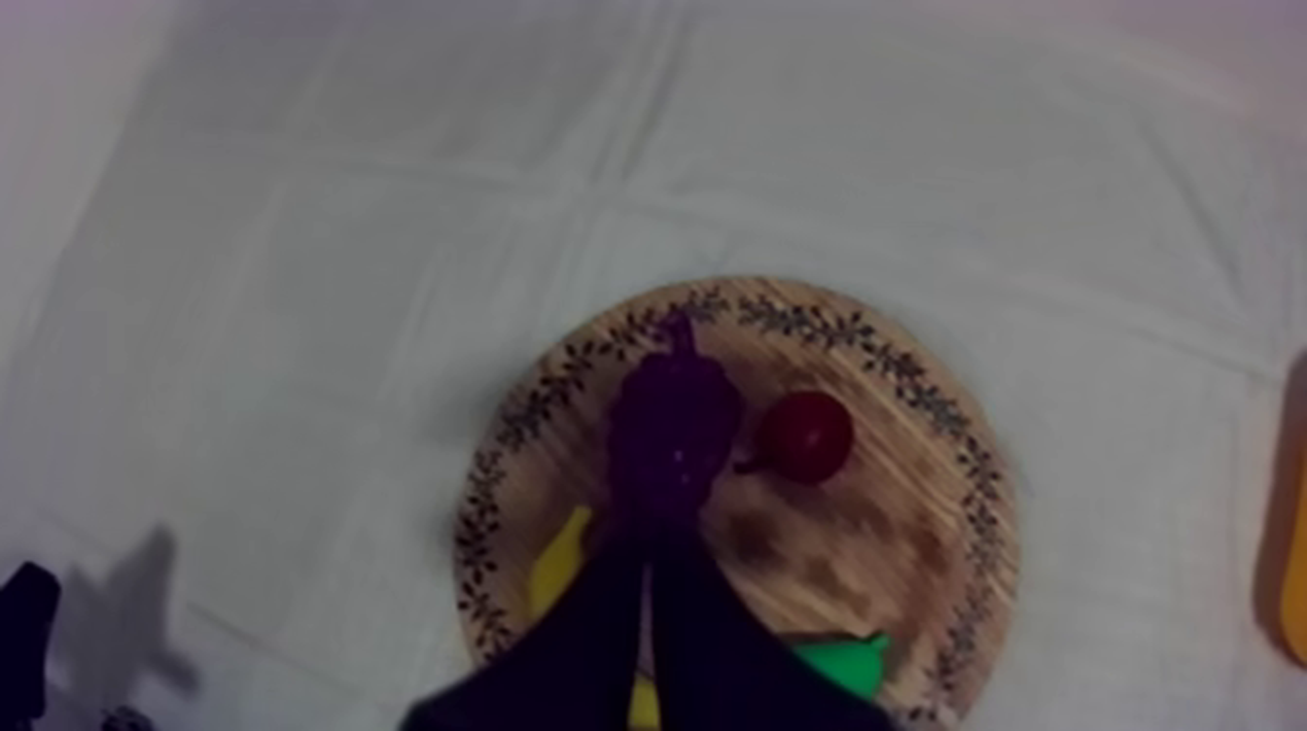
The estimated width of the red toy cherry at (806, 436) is 4.7 cm.
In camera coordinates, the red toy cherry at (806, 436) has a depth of 36.7 cm.
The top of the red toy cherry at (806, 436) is 4.2 cm above the work surface.
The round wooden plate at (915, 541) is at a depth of 38.4 cm.
